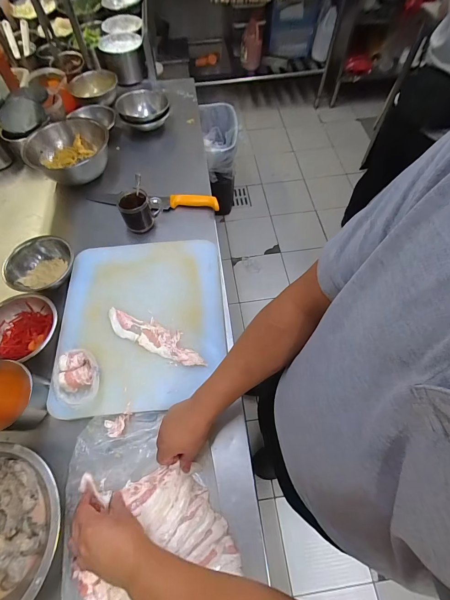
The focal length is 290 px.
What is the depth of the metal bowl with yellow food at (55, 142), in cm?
86.7
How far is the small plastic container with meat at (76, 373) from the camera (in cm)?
55.0
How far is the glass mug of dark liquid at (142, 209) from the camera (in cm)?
76.3
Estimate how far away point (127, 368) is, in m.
0.616
